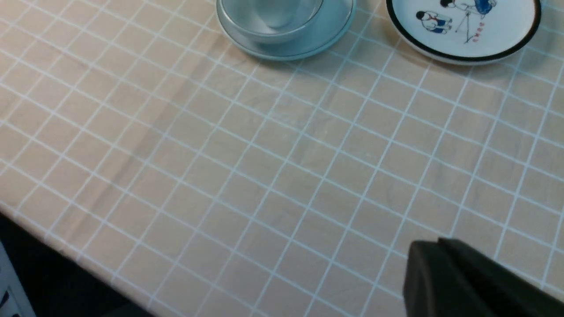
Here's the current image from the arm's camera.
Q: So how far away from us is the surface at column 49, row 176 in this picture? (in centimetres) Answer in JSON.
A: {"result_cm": 46.7}
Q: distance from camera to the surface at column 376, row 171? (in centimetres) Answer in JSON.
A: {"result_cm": 45.3}
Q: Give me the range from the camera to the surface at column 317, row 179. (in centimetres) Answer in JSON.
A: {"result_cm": 45.2}
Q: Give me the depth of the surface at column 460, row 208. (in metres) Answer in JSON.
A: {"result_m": 0.433}
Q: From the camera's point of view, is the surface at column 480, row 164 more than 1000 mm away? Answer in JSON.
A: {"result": false}
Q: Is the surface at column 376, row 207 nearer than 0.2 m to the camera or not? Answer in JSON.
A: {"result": false}
